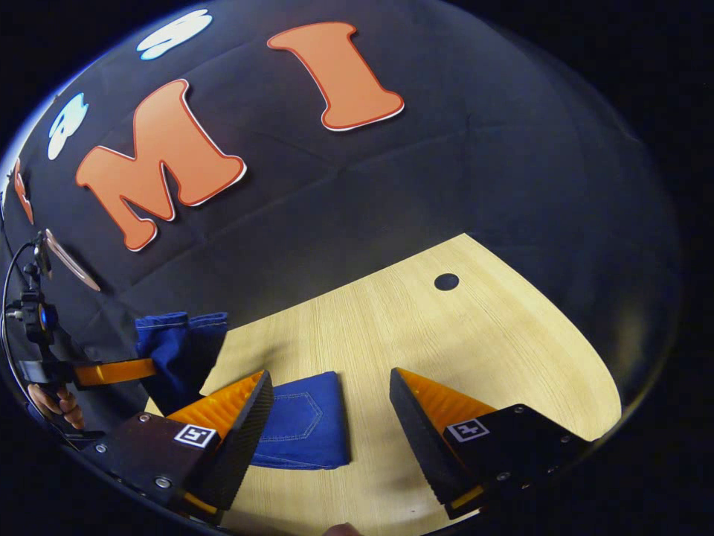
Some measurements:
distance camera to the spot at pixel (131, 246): 36.2 cm
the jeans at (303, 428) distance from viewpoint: 28.2 cm
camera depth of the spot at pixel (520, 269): 60.9 cm
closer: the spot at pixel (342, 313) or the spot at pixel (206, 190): the spot at pixel (206, 190)
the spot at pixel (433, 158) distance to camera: 43.4 cm
